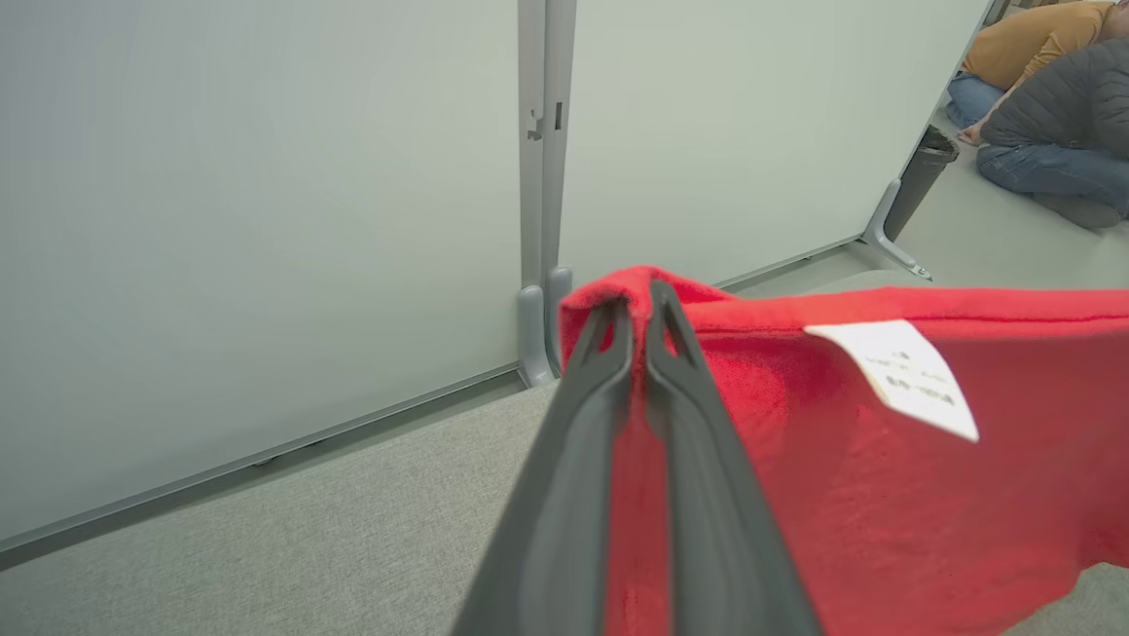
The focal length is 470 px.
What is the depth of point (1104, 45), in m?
1.399
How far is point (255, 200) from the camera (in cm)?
41.7
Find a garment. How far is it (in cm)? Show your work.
Pixel: (1078, 106)
Edges: (1077, 146), (1092, 45)
Span in pixels = √((1092 − 1077)² + (146 − 45)²) = 102 px
Real span ≈ 31.3 cm
Distance from the camera = focal length × real span / span in pixels = 470 × 31.3 / 102 = 144.2 cm
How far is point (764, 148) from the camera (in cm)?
77.2
